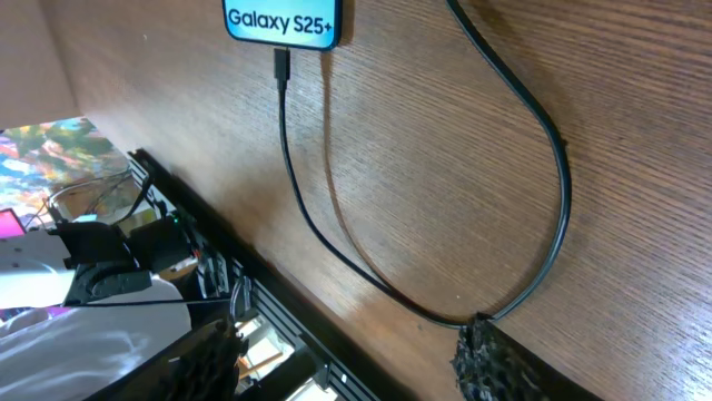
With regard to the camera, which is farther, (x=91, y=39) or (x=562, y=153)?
(x=91, y=39)

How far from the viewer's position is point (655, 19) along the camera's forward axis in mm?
122

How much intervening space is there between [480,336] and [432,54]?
0.473 ft

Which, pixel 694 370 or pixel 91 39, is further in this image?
pixel 91 39

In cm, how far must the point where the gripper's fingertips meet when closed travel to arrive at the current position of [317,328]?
27.9

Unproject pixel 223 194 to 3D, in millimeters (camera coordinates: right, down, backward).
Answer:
(-151, -6, -419)

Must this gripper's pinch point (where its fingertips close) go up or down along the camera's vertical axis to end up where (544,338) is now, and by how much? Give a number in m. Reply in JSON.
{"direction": "down", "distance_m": 0.041}

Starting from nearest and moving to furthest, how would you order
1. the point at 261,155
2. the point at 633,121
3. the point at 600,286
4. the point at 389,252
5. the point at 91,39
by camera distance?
1. the point at 633,121
2. the point at 600,286
3. the point at 389,252
4. the point at 261,155
5. the point at 91,39

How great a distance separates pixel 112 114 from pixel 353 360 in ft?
1.893

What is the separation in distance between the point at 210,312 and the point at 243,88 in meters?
0.294

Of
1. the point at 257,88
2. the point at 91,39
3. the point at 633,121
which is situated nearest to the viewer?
the point at 633,121

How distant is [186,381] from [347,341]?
30.1cm

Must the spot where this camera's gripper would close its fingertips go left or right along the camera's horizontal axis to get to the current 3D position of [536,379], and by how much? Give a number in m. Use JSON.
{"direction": "right", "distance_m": 0.032}

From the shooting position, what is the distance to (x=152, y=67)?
422mm

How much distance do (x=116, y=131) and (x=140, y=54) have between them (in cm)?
26.9

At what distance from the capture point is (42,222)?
198.8 cm

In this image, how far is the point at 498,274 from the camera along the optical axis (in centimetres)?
20.3

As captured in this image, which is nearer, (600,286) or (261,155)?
(600,286)

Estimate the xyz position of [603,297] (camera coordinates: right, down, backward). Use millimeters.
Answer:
(118, 46, -168)

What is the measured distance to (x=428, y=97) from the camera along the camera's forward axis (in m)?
0.192

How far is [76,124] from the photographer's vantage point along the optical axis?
2112mm

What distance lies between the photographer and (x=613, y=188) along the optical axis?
0.149 metres

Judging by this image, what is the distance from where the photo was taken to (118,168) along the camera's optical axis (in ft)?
7.754

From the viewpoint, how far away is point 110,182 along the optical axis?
88.41 inches

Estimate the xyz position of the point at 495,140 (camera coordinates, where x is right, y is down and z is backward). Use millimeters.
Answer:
(70, -29, -176)

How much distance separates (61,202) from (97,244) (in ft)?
7.038

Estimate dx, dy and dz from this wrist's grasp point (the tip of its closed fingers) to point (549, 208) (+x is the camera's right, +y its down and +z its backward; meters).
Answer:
(0.093, -0.031, -0.076)
